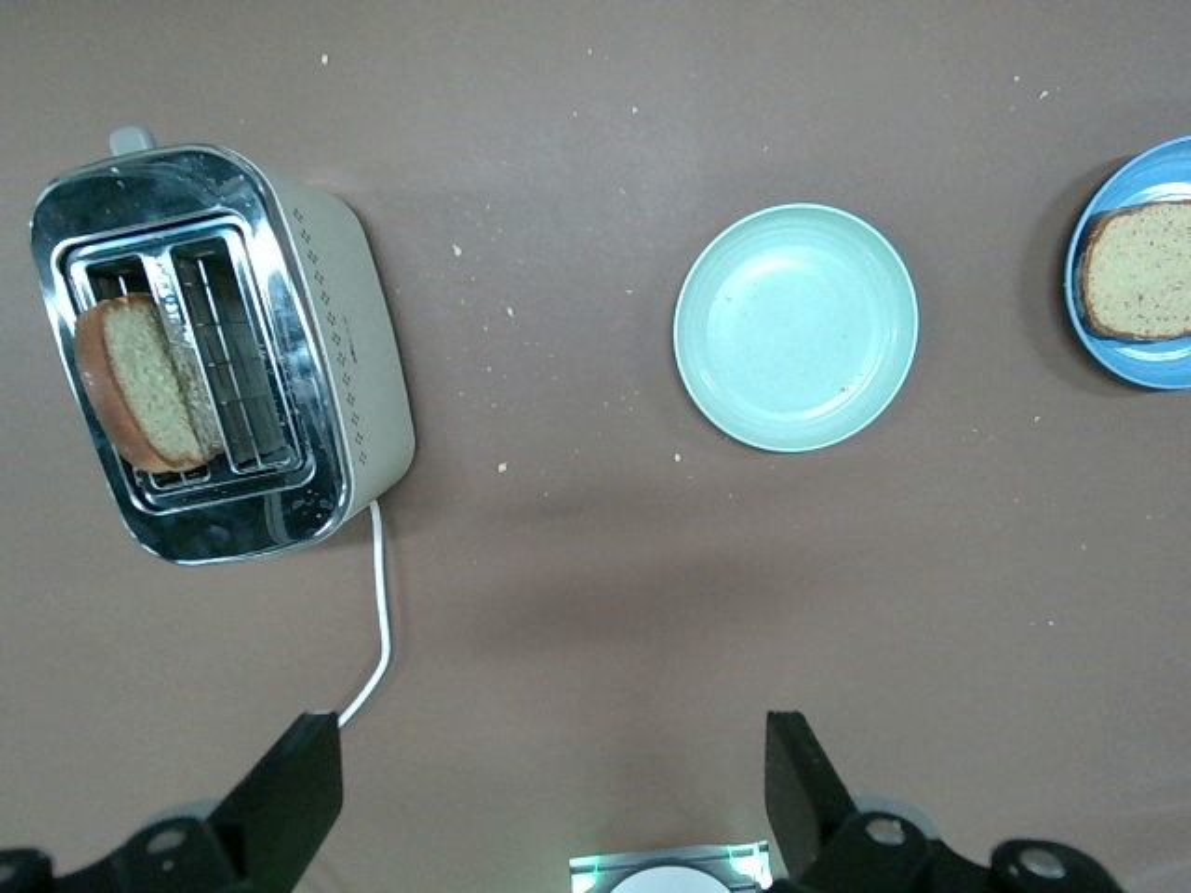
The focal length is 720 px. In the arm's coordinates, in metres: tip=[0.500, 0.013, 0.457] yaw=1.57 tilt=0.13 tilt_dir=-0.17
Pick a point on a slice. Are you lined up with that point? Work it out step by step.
Slice: at (151, 404)
Going straight down, the gripper lands at: (600, 411)
Offset right in the picture: about -0.249 m
Offset up in the picture: about 0.041 m
Picture right, in the arm's axes = (cos(yaw), sin(yaw)) = (cos(1.57), sin(1.57)) = (0.001, 1.000)
Picture up, in the arm's axes = (-sin(yaw), cos(yaw)) = (-1.000, 0.001)
Move = offset right * picture right + offset up * picture up = -0.249 * (0.001, 1.000) + 0.041 * (-1.000, 0.001) = (-0.041, -0.249) m
Goal = tip + move = (0.500, 0.013) + (-0.041, -0.249) = (0.459, -0.236) m
Length of the move = sqrt((-0.041)^2 + (-0.249)^2) = 0.252 m
Lined up (within 0.02 m)? 0.252 >= 0.02, so no
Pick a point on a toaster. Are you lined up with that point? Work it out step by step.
Toaster: at (254, 265)
Going straight down, the gripper lands at: (600, 411)
Offset right in the picture: about -0.197 m
Offset up in the picture: about 0.118 m
Picture right, in the arm's axes = (cos(yaw), sin(yaw)) = (cos(1.57), sin(1.57)) = (0.001, 1.000)
Picture up, in the arm's axes = (-sin(yaw), cos(yaw)) = (-1.000, 0.001)
Move = offset right * picture right + offset up * picture up = -0.197 * (0.001, 1.000) + 0.118 * (-1.000, 0.001) = (-0.118, -0.197) m
Goal = tip + move = (0.500, 0.013) + (-0.118, -0.197) = (0.382, -0.184) m
Length of the move = sqrt((-0.118)^2 + (-0.197)^2) = 0.230 m
Lined up (within 0.02 m)? 0.230 >= 0.02, so no
